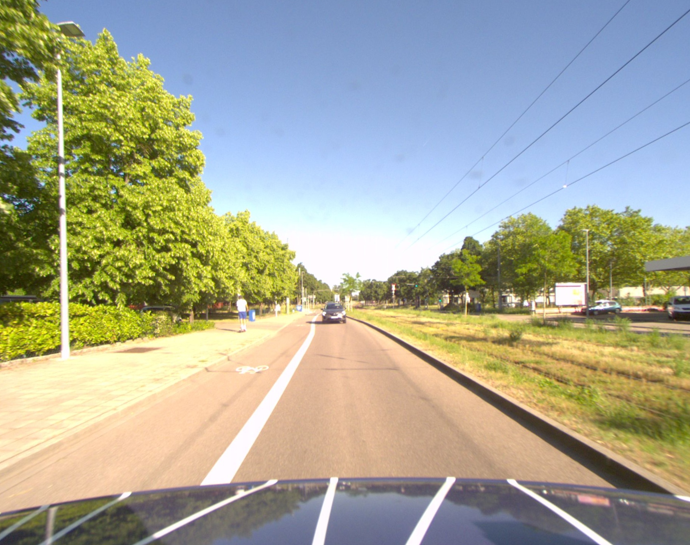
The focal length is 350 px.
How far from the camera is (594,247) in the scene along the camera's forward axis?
42.8 metres

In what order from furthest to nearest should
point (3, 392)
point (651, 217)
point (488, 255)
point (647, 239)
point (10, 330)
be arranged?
point (488, 255) > point (651, 217) > point (647, 239) > point (10, 330) > point (3, 392)

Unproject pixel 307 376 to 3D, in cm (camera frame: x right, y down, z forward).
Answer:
(-88, 242, 781)

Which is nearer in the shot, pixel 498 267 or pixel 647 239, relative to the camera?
pixel 647 239

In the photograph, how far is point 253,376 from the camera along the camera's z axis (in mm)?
7817

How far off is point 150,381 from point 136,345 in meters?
6.51

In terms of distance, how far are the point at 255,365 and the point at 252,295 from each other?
68.3 feet

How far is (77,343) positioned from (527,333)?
55.6 ft

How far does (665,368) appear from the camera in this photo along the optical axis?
804cm

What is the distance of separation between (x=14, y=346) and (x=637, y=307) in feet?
183

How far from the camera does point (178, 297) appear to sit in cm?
1553

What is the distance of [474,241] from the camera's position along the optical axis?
6495cm

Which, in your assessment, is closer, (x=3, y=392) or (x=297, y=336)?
(x=3, y=392)

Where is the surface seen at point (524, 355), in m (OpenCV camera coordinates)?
(5.10, 2.40, 9.85)

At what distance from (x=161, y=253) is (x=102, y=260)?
1874 millimetres

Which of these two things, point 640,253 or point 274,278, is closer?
point 274,278

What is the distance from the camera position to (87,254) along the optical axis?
952 centimetres

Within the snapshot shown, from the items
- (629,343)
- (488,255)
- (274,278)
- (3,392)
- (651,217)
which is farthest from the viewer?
(488,255)

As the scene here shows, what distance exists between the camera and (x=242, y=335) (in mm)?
17082

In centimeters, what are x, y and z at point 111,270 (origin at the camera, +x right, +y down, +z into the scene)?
(-711, -2, 1033)

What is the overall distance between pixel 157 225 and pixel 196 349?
435 cm

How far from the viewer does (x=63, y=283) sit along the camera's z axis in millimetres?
8773

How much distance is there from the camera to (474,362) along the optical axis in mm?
8173
